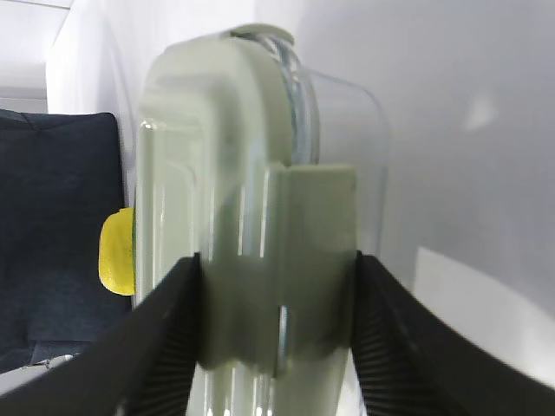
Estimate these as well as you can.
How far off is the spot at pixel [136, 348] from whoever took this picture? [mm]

73 millimetres

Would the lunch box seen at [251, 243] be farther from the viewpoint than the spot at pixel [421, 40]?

No

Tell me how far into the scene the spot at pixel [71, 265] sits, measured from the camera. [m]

0.374 metres

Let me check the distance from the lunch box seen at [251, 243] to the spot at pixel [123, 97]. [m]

0.348 metres

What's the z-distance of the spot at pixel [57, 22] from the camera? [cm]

68.3 centimetres

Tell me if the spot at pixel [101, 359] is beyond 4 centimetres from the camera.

Yes

